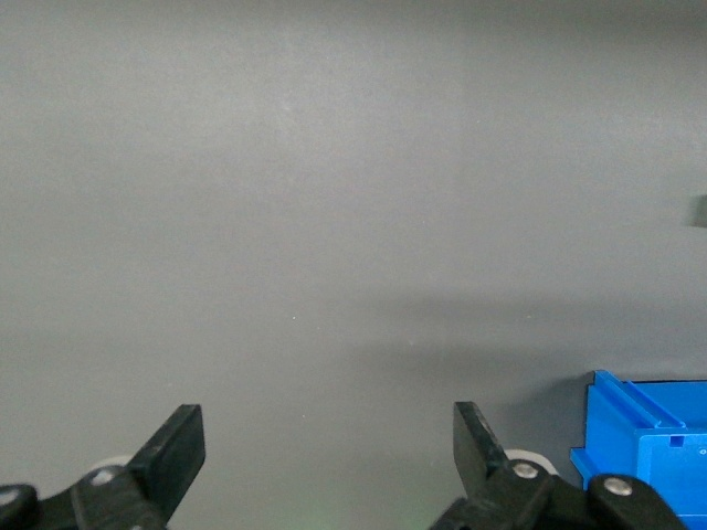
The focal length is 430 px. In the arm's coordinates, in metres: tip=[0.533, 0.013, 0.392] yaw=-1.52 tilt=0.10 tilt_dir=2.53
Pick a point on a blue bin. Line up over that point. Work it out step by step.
Blue bin: at (646, 427)
Spot straight below the gripper: (367, 268)
Gap right in the picture ≈ 0.296 m
Gap up in the picture ≈ -0.152 m
Picture right, in the arm's axes = (cos(yaw), sin(yaw)) = (cos(-1.52), sin(-1.52)) = (0.051, -0.999)
Picture up, in the arm's axes = (-sin(yaw), cos(yaw)) = (0.999, 0.051)
Move = gap right × picture right + gap up × picture up = 0.296 × (0.051, -0.999) + (-0.152) × (0.999, 0.051) = (-0.137, -0.303) m
Goal = tip + move = (0.533, 0.013) + (-0.137, -0.303) = (0.396, -0.290) m
Distance to move = √((-0.137)² + (-0.303)²) = 0.333 m
Lined up before the move (within 0.02 m)? 0.333 ≥ 0.02, so no
